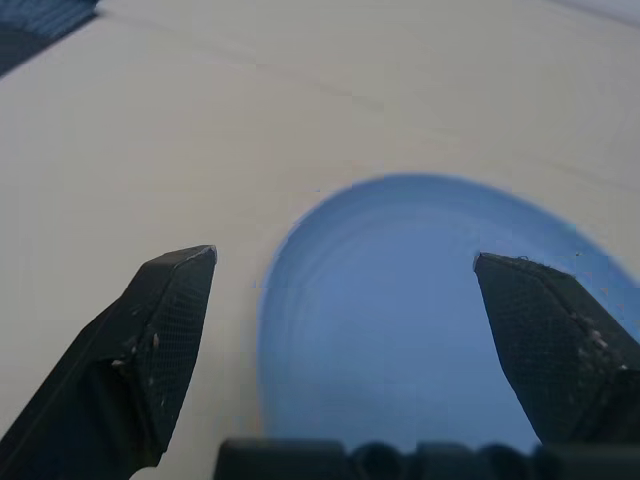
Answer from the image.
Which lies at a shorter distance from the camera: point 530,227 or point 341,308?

point 341,308

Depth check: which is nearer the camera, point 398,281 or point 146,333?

point 146,333

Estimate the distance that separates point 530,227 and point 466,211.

roughly 0.037 m

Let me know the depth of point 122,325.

roughly 0.064 m

